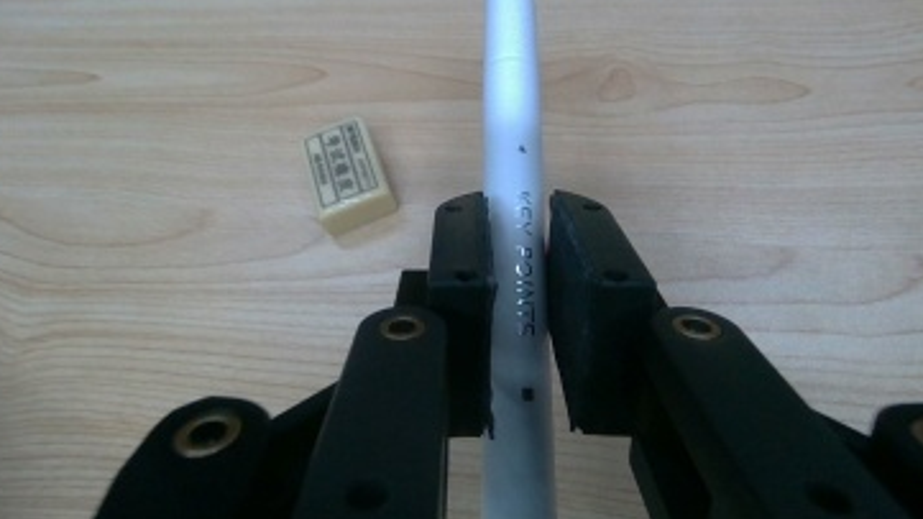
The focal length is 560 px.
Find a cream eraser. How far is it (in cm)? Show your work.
Position in the image: (351, 190)
Edges: (326, 128), (363, 224)
Size in the image = sqrt((363 - 326)**2 + (224 - 128)**2) = 103 px
True size ~ 3.3 cm
Distance = focal length * true size / size in the image = 560 * 3.3 / 103 = 17.9 cm
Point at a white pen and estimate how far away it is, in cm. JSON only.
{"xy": [517, 489], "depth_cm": 8.0}
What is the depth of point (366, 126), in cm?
19.1
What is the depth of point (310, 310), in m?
0.162
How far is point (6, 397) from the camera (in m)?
0.162
